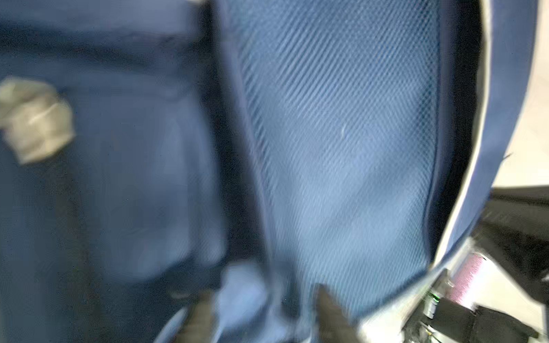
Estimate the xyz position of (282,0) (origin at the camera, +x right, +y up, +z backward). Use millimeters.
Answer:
(2, 45, -65)

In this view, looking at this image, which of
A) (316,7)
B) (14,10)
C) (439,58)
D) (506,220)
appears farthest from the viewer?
(506,220)

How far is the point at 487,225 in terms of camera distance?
15.2 cm

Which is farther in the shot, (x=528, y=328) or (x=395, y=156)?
(x=528, y=328)

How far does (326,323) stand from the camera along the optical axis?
0.08m

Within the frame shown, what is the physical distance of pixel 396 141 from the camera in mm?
103

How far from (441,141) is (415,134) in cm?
1.8

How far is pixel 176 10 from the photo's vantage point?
0.06 m

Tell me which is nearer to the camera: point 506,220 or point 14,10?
point 14,10

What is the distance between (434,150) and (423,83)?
0.114 ft

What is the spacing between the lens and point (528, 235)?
0.14 meters

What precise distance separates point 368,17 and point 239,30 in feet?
0.15

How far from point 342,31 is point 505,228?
153 mm

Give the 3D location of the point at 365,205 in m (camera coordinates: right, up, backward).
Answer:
(0.042, -0.015, -0.108)

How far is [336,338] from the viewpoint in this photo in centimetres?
7.1

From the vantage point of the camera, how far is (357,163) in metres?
0.10

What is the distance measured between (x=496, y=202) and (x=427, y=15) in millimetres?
124

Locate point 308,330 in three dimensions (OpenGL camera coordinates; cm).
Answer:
(1.9, -8.4, -12.9)

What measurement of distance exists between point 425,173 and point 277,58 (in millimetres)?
93

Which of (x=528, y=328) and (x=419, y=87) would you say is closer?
(x=419, y=87)

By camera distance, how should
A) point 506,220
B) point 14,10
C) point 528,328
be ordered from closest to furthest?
point 14,10, point 506,220, point 528,328

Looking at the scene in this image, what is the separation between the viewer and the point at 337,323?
0.249 ft

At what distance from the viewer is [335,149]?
9.2cm
